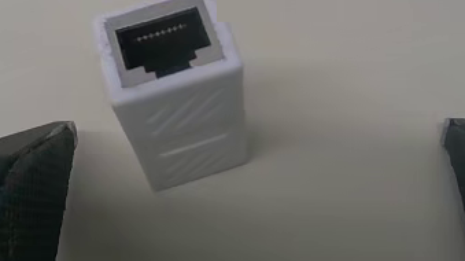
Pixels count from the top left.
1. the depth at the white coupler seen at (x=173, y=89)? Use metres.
0.080 metres
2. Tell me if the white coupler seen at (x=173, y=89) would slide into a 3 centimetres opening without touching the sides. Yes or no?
Yes
